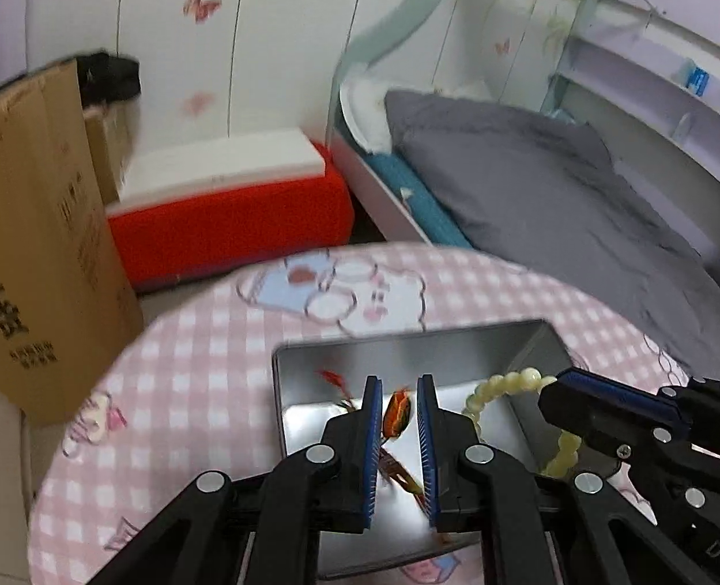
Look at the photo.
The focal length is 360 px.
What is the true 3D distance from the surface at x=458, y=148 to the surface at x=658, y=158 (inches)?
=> 39.5 inches
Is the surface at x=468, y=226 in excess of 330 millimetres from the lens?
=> Yes
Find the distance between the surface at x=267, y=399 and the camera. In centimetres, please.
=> 19.2 centimetres
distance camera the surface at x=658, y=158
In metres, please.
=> 1.049 metres
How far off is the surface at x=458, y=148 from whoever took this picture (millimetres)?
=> 953 millimetres
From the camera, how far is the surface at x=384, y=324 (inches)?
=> 9.3 inches
